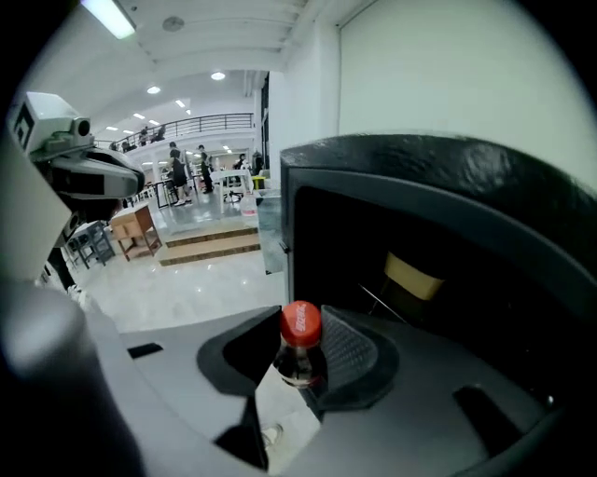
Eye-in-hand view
Which is more close to camera, pixel column 195, row 293 or pixel column 233, row 196?
Answer:
That's pixel column 195, row 293.
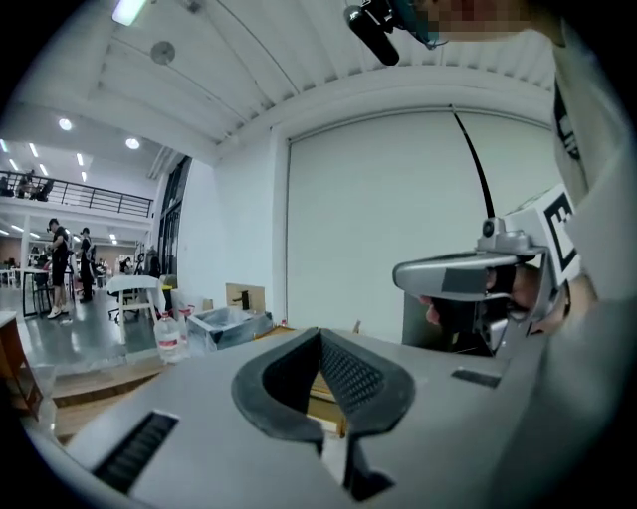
Which is more close to camera, pixel column 260, row 143 or pixel column 365, row 150?
Answer:
That's pixel column 365, row 150.
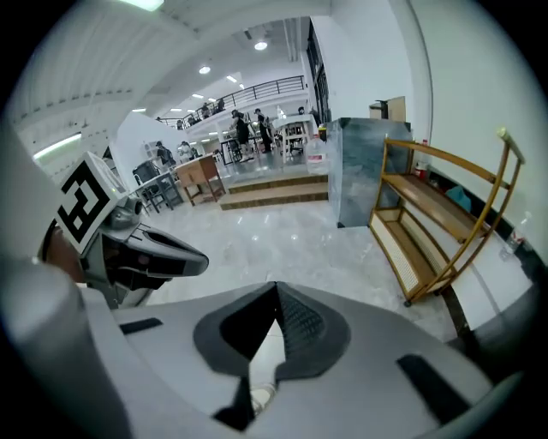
Which is more close to camera, pixel column 199, row 174 or pixel column 289, row 153?
Answer:
That's pixel column 199, row 174.
